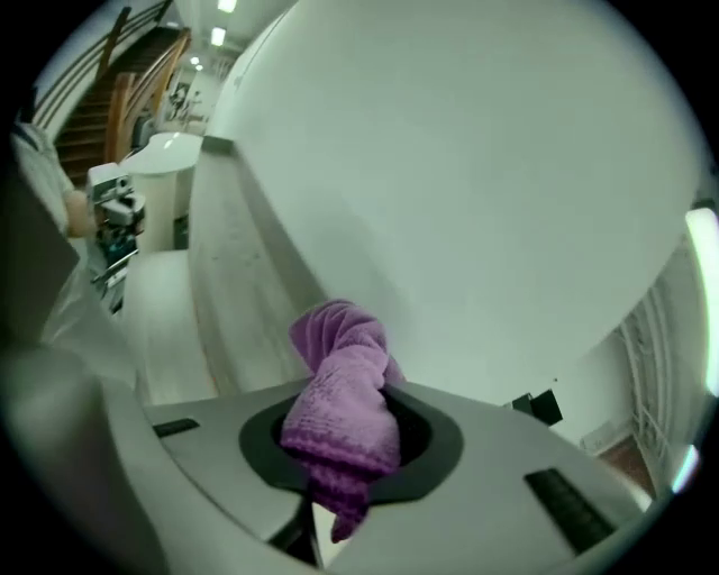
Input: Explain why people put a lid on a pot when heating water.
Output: A lid traps heat and steam, so the water boils faster and uses less energy.
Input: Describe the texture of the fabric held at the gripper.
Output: It has a fuzzy, terry-like texture with folds and a darker woven band near one end.
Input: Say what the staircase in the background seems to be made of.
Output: The staircase appears to be made of wood.
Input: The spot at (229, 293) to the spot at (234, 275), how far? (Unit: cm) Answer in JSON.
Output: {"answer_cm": 3.1}
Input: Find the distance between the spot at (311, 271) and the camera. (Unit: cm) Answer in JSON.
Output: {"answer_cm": 22.3}
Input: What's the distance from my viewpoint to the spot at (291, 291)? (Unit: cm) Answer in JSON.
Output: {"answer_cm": 23.3}
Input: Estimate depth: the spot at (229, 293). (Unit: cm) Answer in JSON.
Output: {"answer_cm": 18.1}
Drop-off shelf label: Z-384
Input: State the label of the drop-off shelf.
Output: Z-384
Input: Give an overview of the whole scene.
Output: A wide fisheye view shows a purple piece of fabric at a grey gripper in front of a large pale surface. In the background there is an indoor space with a staircase, ceiling lights and some equipment on the left.
